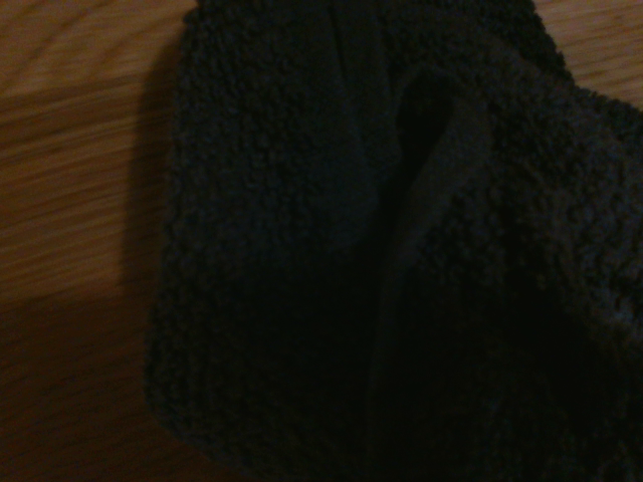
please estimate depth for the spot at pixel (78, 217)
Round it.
16 centimeters
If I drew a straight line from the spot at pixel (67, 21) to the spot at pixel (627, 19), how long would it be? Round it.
16 centimeters
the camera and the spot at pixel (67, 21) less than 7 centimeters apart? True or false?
False
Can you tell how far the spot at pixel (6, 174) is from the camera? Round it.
16 centimeters
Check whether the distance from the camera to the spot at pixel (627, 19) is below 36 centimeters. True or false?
True
